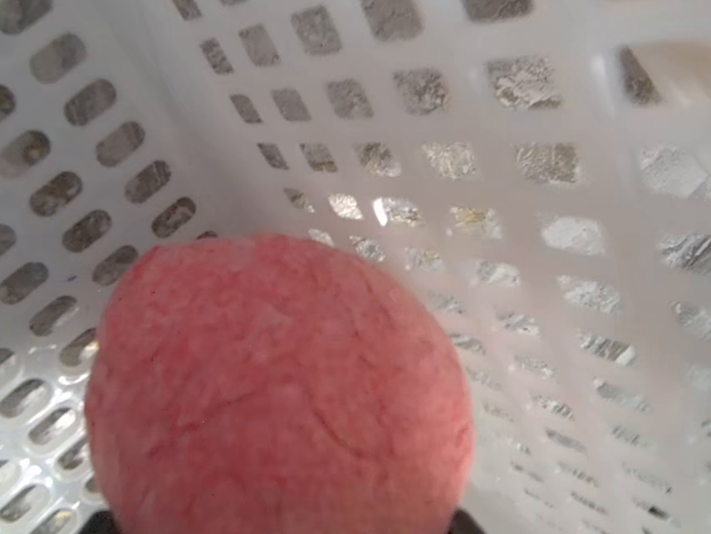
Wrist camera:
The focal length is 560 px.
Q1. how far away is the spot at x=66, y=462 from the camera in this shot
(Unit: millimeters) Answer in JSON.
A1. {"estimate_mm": 122}

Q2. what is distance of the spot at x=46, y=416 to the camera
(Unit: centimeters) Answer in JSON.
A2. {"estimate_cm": 11.7}

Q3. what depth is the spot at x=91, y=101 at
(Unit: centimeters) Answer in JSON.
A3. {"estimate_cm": 10.3}

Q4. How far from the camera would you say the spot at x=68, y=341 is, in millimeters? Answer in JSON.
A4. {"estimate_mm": 114}

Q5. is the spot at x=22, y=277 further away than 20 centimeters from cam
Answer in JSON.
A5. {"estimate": false}

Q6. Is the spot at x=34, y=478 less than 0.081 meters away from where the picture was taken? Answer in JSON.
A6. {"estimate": false}

